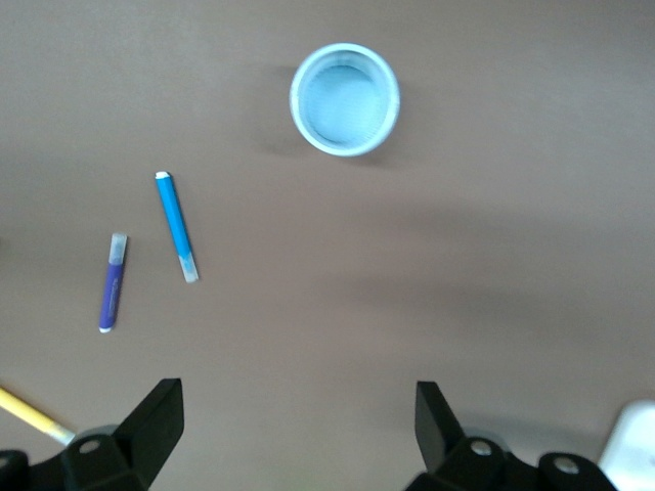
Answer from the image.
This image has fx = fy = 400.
Q: Should you shift left or right to be lined up with the slim mid-blue felt-tip marker at [165, 181]?
A: Left.
Q: How far in front of the tool tip does the slim mid-blue felt-tip marker at [165, 181] sit along the gripper's pointing direction, ignoring sideways offset? Answer in millimetres.
A: 287 millimeters.
Q: For alignment with the slim mid-blue felt-tip marker at [165, 181], how much vertical motion in the tool frame does the gripper need? Answer in millimetres.
A: Up by 100 millimeters.
